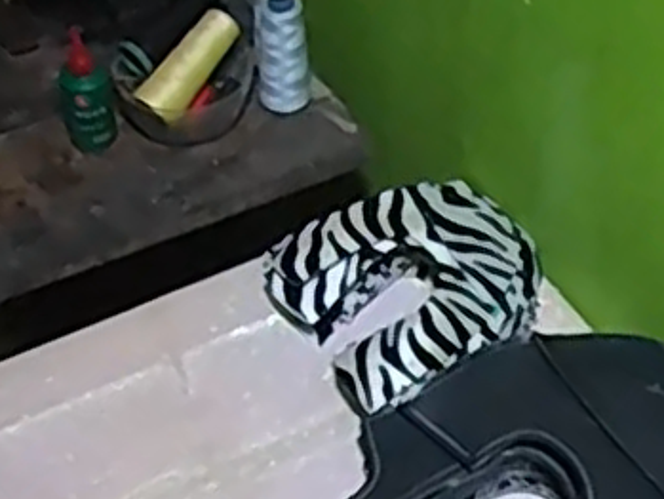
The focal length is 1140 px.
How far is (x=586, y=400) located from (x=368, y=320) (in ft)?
0.668

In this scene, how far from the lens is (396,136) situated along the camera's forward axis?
1.009 metres

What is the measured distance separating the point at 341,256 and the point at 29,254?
0.268 metres

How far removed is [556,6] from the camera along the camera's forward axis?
77.3 cm

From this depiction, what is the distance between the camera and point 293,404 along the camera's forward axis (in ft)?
2.666

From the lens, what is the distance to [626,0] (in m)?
0.710

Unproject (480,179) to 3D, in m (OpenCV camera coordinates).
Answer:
(0.118, -0.057, 0.924)

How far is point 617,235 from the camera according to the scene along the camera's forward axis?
798mm

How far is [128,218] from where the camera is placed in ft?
3.139

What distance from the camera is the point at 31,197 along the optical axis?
951 millimetres

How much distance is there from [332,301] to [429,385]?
0.339 ft

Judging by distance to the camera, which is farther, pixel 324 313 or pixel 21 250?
pixel 21 250

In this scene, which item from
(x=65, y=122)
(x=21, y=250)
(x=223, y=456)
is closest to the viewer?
(x=223, y=456)

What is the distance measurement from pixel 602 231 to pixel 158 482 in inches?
13.87

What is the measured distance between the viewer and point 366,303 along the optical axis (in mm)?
872

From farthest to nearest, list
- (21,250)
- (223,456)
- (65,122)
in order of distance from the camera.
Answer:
(65,122)
(21,250)
(223,456)

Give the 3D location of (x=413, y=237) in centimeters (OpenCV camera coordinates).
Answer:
(5.9, -1.0, 83.3)

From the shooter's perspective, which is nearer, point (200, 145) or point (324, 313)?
point (324, 313)

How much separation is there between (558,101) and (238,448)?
329 millimetres

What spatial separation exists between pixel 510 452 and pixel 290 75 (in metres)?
0.425

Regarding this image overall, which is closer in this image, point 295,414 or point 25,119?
point 295,414

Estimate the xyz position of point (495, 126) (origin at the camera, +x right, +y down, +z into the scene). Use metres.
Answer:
(0.126, -0.096, 0.889)

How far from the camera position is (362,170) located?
1.035 m
